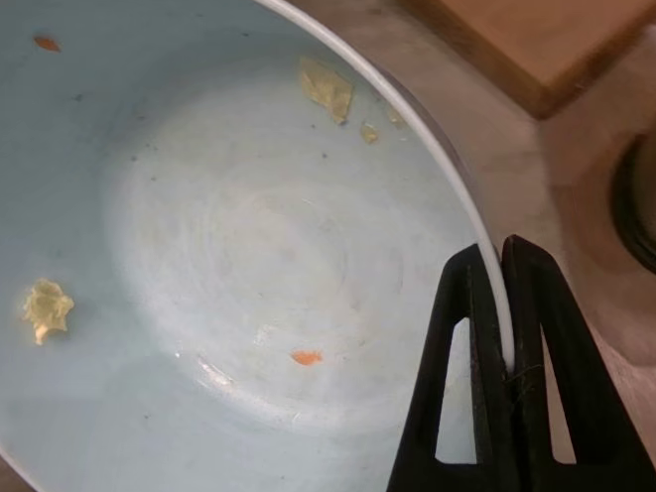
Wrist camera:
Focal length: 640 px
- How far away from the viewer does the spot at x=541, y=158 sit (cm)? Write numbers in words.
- Eighty centimetres.
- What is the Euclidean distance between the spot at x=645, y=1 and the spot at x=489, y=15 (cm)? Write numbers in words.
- Twenty-one centimetres.
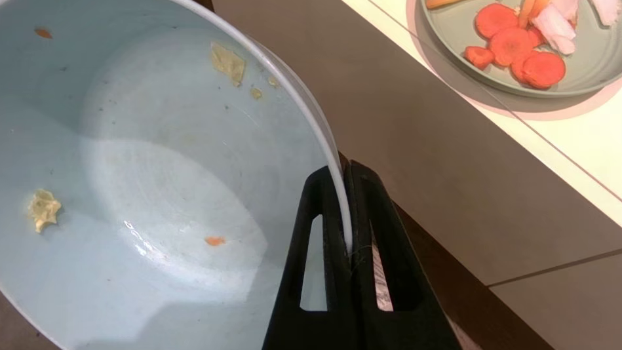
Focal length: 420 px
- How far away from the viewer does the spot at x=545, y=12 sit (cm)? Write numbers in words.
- Thirty-seven centimetres.
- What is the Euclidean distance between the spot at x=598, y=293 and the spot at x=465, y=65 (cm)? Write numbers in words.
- Twenty-seven centimetres.
